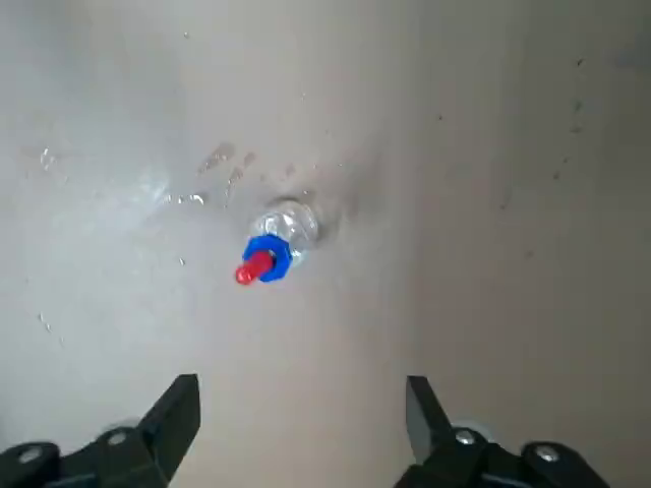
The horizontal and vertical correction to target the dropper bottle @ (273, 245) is 31 mm left and 39 mm up.
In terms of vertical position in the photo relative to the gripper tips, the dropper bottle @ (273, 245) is further up.
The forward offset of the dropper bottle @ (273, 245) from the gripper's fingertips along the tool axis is 135 mm.
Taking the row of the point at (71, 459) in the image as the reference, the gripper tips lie above it.
